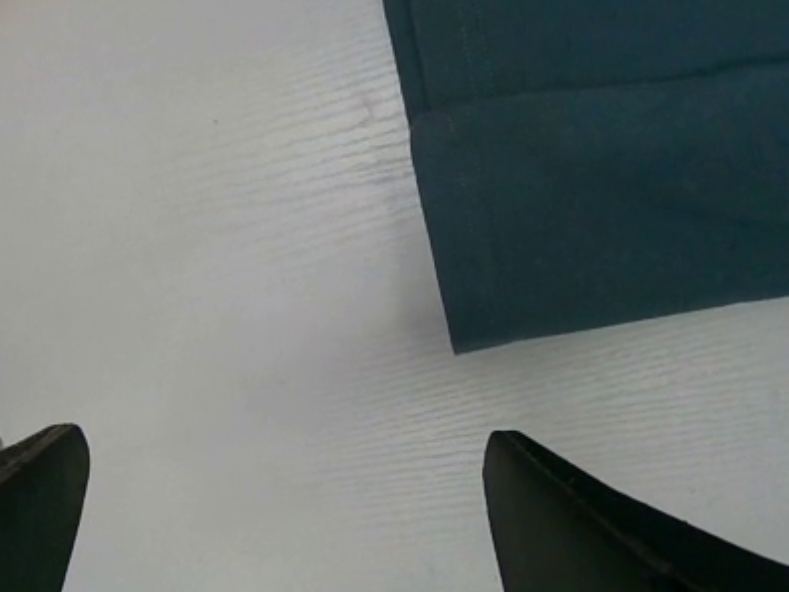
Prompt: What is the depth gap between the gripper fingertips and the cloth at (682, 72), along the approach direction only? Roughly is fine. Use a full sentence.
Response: The along-axis distance from the fingertips to the cloth at (682, 72) works out to 6 inches.

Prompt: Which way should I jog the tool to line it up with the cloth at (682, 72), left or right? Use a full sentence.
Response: The cloth at (682, 72) lies to the gripper's right.

